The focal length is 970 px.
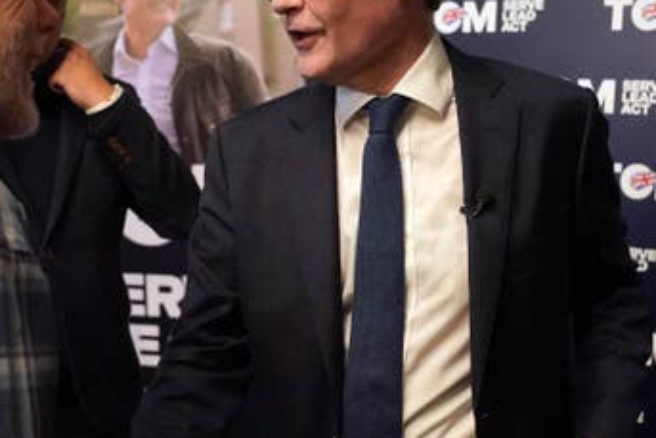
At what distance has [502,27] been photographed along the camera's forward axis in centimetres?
271

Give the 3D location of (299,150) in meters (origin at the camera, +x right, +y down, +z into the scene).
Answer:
(-0.05, -0.11, 1.51)

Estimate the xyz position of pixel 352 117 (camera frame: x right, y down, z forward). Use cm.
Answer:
(4, -16, 153)

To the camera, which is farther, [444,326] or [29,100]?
[444,326]

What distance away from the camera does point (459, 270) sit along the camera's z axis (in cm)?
143

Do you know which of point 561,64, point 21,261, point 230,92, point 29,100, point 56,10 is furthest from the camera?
point 230,92

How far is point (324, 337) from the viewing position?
141 cm

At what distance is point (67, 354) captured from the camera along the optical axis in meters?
1.89

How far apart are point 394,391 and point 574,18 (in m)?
1.53

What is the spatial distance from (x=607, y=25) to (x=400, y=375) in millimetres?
1492

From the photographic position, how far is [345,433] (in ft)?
4.66

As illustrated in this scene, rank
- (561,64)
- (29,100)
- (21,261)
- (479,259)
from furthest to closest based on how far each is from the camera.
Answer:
(561,64)
(479,259)
(29,100)
(21,261)

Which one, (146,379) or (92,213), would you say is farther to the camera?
(146,379)

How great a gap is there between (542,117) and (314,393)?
1.81 feet

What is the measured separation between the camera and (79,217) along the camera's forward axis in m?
1.94

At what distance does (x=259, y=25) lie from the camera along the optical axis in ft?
10.6

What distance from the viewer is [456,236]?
145 centimetres

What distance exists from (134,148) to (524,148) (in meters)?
0.84

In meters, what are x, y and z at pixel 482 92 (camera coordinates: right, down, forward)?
(0.24, -0.20, 1.52)

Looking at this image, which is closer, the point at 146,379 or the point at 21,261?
the point at 21,261

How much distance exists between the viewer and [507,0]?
2696 millimetres

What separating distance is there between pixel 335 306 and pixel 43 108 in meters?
0.90

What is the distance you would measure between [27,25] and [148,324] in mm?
2440
